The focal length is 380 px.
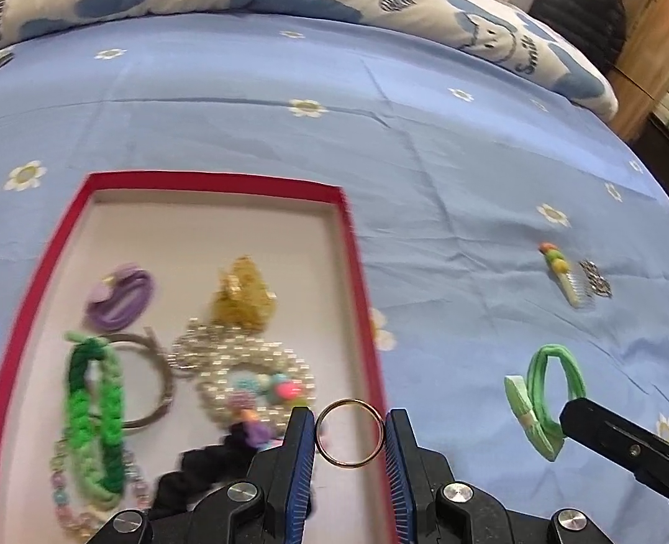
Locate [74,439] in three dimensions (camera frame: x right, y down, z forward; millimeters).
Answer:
(-125, 74, 138)

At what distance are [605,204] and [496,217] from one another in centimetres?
33.3

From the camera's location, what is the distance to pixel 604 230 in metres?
0.466

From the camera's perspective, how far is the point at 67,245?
0.232 meters

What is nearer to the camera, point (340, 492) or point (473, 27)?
point (340, 492)

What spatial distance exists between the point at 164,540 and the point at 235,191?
274mm

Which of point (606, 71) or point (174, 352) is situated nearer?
point (174, 352)

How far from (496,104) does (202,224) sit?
0.629 meters

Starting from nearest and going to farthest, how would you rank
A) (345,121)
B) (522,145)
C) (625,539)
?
(625,539) → (345,121) → (522,145)

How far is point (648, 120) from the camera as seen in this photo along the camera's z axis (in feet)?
4.871

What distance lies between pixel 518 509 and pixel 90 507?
9.76 inches

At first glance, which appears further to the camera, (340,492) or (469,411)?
(469,411)

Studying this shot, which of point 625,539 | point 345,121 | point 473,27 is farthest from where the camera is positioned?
point 473,27

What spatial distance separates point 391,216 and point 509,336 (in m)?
0.145

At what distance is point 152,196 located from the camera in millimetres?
284

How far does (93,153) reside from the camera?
0.308 meters

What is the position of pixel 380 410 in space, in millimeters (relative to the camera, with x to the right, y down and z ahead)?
(24, 71, 188)

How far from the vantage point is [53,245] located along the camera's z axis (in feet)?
0.693

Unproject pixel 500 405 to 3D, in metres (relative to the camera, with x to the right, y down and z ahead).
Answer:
(0.115, 0.090, 0.237)

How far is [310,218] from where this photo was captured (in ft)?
1.024

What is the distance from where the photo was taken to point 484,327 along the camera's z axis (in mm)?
282

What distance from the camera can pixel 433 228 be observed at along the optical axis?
343 mm

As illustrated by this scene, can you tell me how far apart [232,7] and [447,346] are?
77.8 cm
